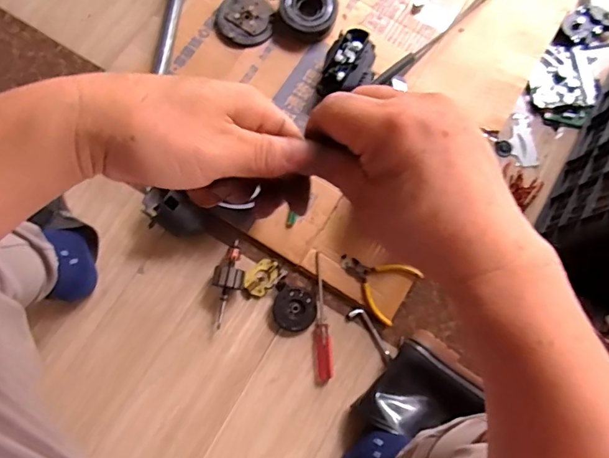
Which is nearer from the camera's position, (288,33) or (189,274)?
(189,274)

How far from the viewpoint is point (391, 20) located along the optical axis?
2.824ft

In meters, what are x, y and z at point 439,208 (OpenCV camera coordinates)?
(0.061, -0.009, 0.205)

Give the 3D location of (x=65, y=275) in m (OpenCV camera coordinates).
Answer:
(-0.336, 0.066, 0.638)

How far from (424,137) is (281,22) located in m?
0.732

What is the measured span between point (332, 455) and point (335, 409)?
0.066 meters

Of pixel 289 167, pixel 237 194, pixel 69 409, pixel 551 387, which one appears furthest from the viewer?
pixel 69 409

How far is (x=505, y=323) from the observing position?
207 millimetres

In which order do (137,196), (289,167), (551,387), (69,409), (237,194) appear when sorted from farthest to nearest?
(137,196)
(69,409)
(237,194)
(289,167)
(551,387)

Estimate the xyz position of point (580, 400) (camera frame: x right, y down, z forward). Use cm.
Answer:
(12.1, 7.5, 19.8)

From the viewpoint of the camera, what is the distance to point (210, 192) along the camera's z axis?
277 mm

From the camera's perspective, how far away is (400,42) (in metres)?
0.851

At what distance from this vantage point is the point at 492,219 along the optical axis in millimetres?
209

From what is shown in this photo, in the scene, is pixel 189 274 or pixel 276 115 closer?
pixel 276 115

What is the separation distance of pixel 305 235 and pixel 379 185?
0.535m

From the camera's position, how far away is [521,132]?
0.828 m

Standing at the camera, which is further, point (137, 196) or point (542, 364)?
point (137, 196)

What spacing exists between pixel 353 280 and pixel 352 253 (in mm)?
44

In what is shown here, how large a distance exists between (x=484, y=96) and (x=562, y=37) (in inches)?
8.65

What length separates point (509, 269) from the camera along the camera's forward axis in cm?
20.9

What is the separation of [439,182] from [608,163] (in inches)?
24.61

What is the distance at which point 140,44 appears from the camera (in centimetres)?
83.4

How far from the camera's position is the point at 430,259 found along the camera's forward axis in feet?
0.723
